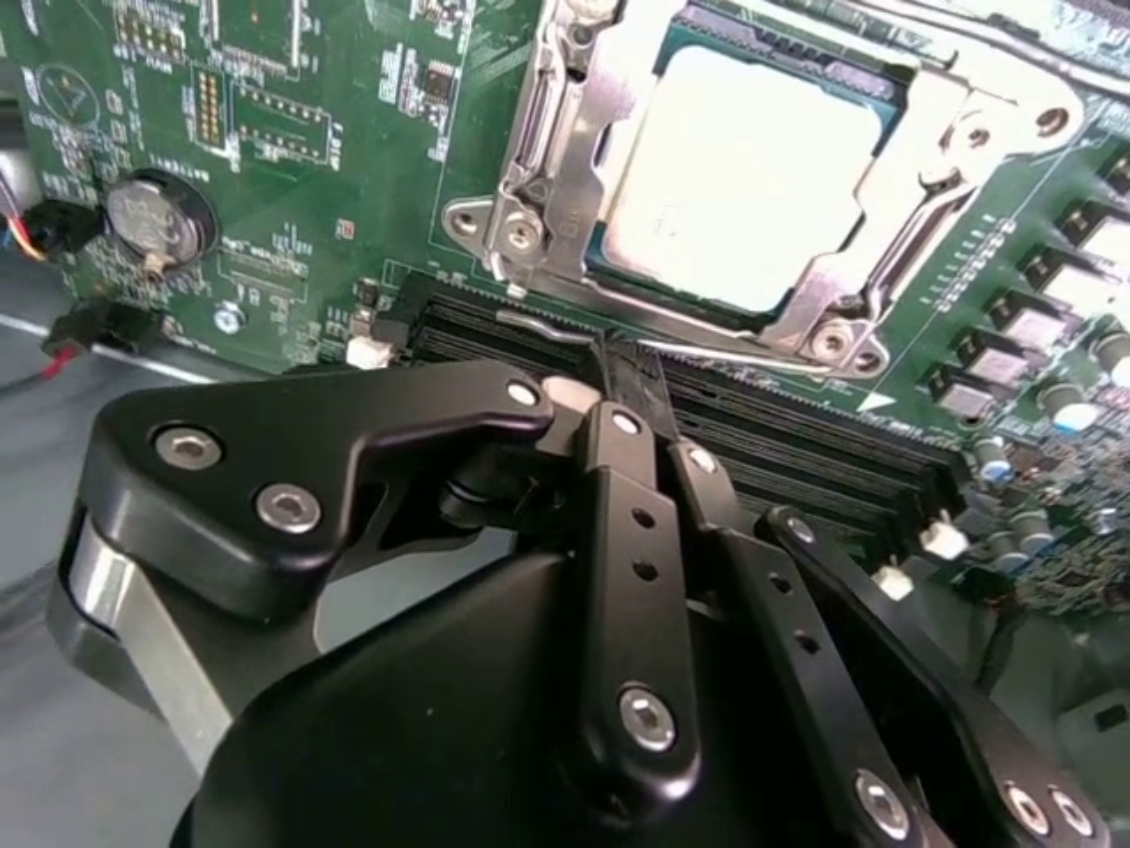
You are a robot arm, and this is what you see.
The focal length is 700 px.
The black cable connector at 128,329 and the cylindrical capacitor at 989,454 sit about 212 mm from each other.
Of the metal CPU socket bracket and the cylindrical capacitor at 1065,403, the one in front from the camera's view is the metal CPU socket bracket.
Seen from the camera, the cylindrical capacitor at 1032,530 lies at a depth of 178 mm.
